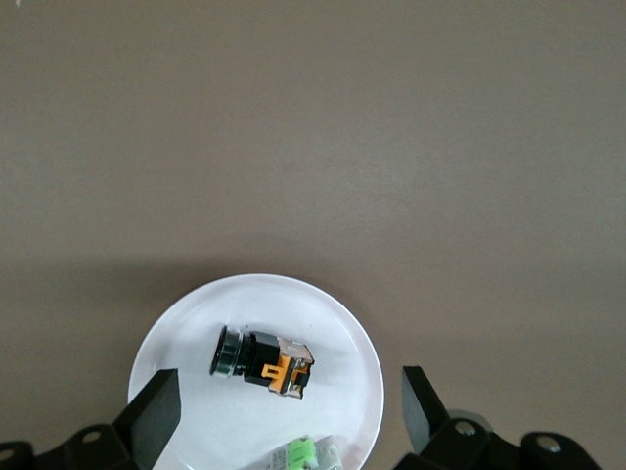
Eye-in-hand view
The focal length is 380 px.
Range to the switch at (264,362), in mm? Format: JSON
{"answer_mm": 255}
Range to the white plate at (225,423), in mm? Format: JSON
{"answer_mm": 290}
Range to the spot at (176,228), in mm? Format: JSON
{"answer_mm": 286}
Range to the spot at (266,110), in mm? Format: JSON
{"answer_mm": 289}
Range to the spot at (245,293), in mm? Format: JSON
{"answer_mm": 285}
